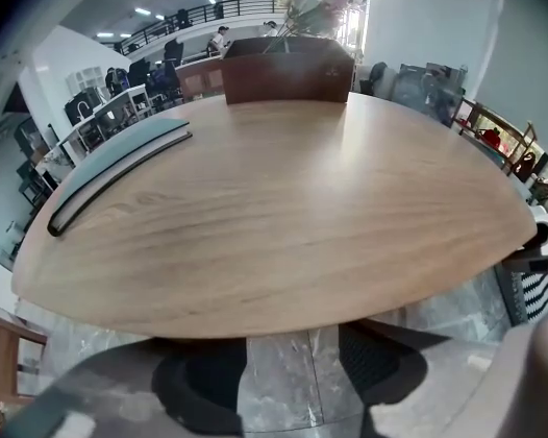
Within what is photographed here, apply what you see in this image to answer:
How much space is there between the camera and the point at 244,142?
0.10m

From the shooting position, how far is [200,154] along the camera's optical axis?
92 mm

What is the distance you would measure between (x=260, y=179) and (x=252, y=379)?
0.48 metres

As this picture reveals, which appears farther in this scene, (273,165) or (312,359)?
(312,359)

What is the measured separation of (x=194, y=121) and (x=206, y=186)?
0.366 feet

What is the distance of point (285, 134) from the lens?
10.3 centimetres

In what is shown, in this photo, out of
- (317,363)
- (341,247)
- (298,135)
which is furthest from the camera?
(317,363)

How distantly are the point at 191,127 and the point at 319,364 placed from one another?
526mm

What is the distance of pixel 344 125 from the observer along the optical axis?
0.11 m

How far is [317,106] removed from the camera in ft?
0.47

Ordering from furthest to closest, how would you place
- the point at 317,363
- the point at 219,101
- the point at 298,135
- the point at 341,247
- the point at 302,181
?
the point at 317,363 → the point at 219,101 → the point at 298,135 → the point at 302,181 → the point at 341,247

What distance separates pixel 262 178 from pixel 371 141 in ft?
0.29

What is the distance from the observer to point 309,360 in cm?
30.8

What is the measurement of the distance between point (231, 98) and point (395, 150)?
9.24 inches

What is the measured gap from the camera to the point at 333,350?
12.39 inches

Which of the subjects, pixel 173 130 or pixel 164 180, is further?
pixel 173 130

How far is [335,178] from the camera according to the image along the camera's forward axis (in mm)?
68

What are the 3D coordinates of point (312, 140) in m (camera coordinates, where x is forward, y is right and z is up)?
(0.096, 0.023, 0.051)

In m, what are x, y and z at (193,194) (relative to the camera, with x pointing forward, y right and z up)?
(0.067, -0.036, 0.011)

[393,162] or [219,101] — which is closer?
[393,162]

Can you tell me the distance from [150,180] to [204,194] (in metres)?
0.05

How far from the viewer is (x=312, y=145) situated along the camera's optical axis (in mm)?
91

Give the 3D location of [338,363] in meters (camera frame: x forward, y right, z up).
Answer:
(0.291, 0.164, -0.380)
